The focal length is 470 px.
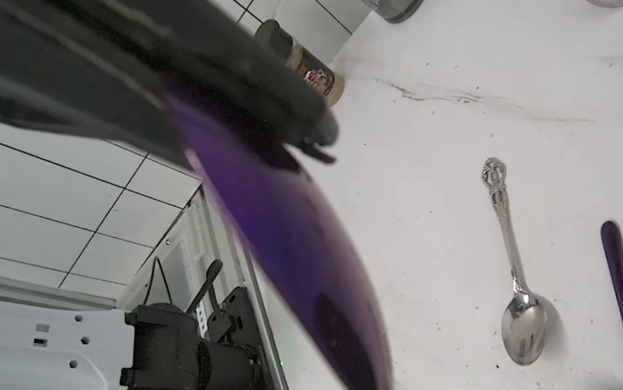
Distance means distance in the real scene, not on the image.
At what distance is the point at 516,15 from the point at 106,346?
16.93 inches

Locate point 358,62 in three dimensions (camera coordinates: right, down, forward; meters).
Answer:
(0.059, -0.141, 0.567)

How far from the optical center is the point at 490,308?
1.123 feet

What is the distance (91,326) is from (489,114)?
1.181ft

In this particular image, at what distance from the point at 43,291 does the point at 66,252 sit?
0.077 metres

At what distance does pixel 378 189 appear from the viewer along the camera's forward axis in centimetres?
47.4

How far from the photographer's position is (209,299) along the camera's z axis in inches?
24.52

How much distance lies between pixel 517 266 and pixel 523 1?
0.231 meters

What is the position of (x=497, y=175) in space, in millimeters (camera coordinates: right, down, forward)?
(156, -15, 376)

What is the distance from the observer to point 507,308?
0.331m

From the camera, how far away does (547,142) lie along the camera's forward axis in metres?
0.354

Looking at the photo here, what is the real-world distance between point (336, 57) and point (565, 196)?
34.9cm

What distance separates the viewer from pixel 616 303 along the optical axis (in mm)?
278

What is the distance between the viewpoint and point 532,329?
29.6cm

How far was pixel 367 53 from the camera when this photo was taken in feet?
1.833

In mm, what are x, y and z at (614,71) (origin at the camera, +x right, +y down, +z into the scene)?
(229, -86, 334)

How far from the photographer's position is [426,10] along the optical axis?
51.1 centimetres
